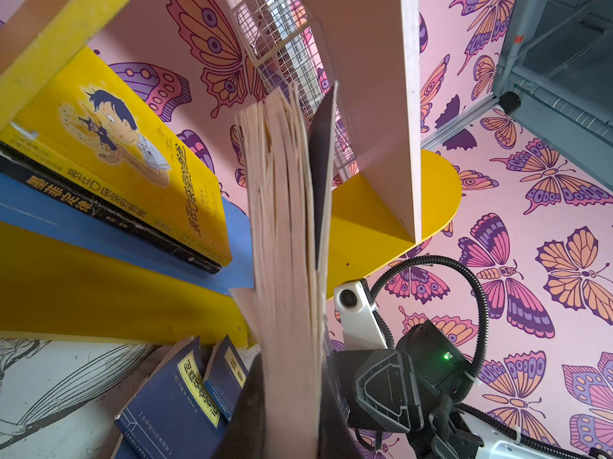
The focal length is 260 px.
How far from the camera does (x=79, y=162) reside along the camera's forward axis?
6.30 inches

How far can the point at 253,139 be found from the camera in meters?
0.075

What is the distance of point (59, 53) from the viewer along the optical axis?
10.2cm

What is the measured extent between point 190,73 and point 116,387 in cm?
44.6

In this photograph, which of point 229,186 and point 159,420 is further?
point 229,186

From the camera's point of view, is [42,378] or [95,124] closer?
[95,124]

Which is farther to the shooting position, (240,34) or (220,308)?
(220,308)

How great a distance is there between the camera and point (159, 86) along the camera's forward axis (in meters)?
0.417

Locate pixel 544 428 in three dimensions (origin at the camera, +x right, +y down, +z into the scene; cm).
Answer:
(53.1, 41.8, 63.4)

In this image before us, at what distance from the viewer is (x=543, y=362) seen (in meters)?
0.668

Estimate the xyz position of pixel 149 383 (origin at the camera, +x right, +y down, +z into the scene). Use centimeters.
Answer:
(-16.9, 15.5, 26.7)

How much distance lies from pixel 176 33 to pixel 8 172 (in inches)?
13.71

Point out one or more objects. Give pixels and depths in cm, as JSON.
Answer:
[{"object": "yellow book", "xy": [112, 159], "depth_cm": 19.4}]

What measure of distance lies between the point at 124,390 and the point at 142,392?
4.9 centimetres

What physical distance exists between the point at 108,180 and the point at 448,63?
83.0 centimetres

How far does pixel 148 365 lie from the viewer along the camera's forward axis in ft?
1.063

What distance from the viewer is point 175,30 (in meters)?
0.375

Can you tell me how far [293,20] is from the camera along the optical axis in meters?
0.412
